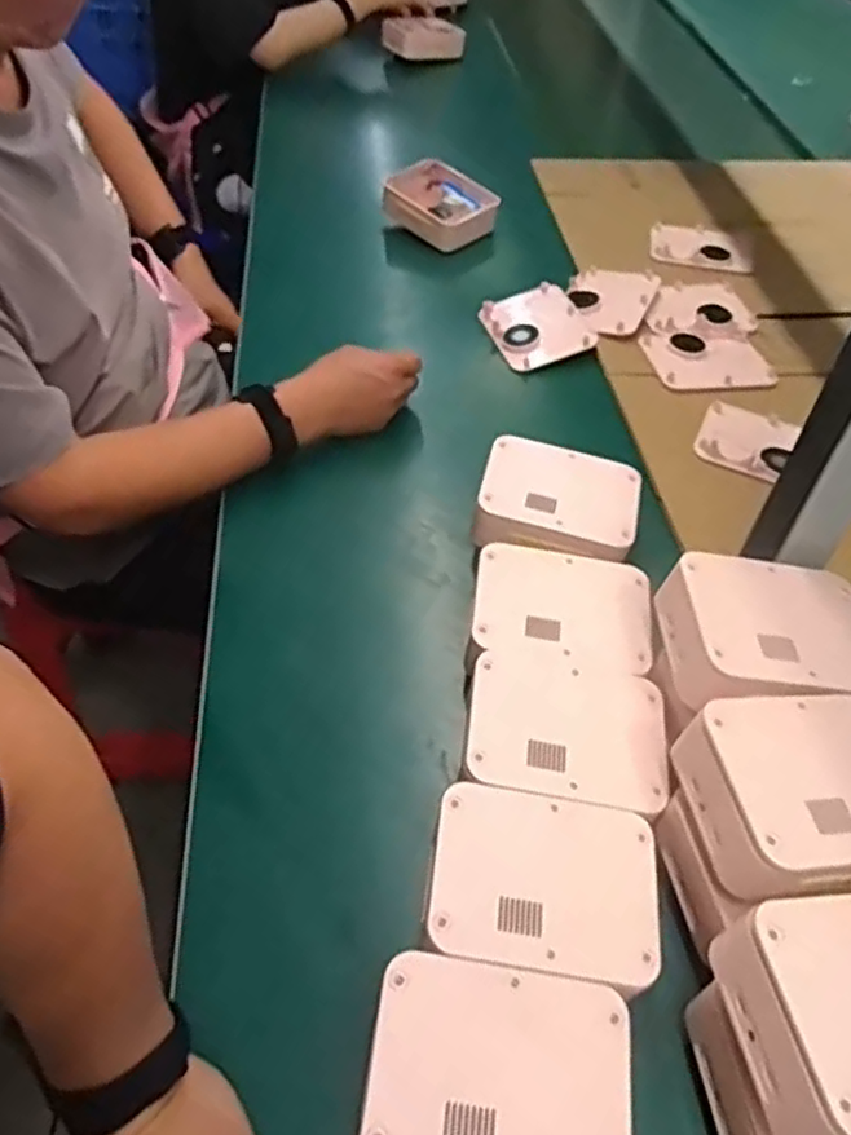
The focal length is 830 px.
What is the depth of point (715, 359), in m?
0.87
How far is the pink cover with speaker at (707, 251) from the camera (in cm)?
103.7
